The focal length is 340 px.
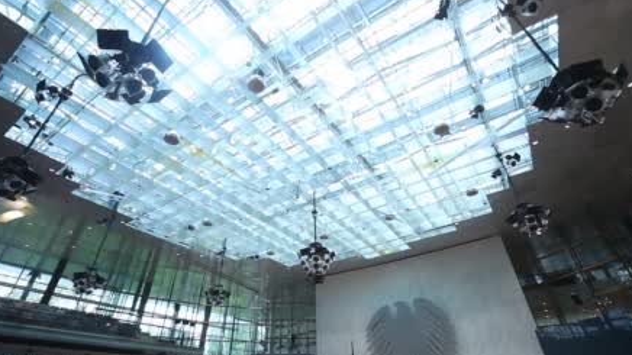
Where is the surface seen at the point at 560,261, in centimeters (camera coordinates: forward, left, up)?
(1644, -1194, -409)

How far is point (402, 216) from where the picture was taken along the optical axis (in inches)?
623

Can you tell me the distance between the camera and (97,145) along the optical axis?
11.4 m

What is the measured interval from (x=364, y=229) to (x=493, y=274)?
6.70 meters

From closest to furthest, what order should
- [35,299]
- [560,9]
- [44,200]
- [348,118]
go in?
[560,9]
[348,118]
[44,200]
[35,299]

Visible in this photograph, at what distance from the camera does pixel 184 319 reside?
69.9 feet

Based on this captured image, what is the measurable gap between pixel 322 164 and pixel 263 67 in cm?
451

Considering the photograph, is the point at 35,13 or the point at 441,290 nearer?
the point at 35,13

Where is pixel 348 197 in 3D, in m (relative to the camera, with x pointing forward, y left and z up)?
(14.74, -1.45, -0.88)

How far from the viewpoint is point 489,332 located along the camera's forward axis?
628 inches

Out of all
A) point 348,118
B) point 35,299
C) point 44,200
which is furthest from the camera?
point 35,299

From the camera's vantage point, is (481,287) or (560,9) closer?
(560,9)

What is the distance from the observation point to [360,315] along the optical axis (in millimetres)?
20020

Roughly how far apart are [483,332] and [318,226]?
931 centimetres

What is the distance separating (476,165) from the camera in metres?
12.9

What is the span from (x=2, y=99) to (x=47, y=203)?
6.21 metres

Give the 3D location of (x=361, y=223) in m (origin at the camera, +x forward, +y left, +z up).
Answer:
(16.55, -2.27, -2.27)

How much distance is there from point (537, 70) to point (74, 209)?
17.6 meters

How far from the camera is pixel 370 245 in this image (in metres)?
18.7

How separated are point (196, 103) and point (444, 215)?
12.2 m

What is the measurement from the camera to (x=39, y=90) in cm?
795

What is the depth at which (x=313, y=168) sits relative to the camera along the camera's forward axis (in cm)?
1270

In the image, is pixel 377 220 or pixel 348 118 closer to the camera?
pixel 348 118
